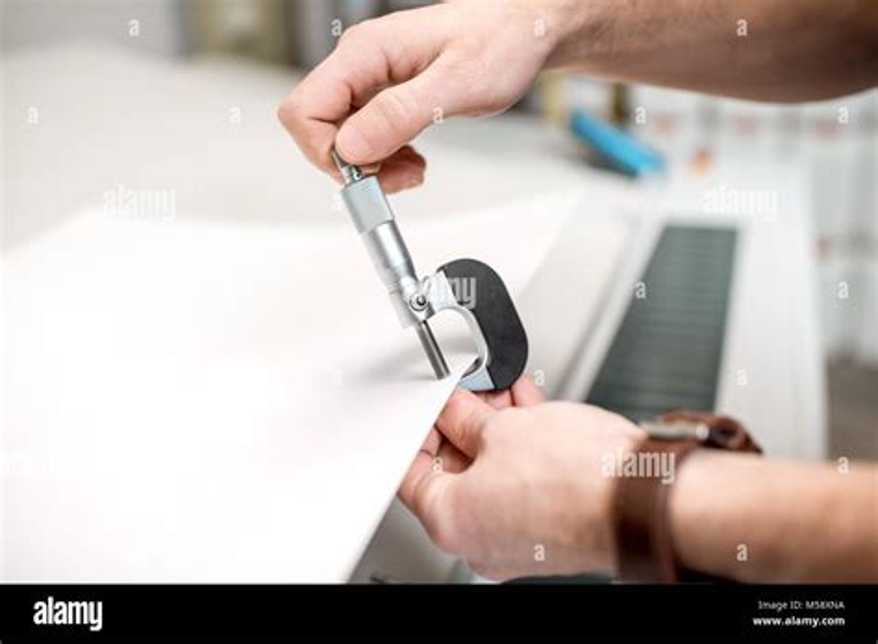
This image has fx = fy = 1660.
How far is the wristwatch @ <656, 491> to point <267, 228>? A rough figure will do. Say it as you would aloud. thirty-six centimetres
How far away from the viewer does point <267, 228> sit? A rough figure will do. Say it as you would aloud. ninety-two centimetres
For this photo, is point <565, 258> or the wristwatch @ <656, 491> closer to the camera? the wristwatch @ <656, 491>
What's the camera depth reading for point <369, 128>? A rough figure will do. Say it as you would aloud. seventy-one centimetres
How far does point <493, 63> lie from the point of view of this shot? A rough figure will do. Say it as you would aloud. seventy-six centimetres
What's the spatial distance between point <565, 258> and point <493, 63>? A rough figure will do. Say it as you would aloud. eighteen centimetres
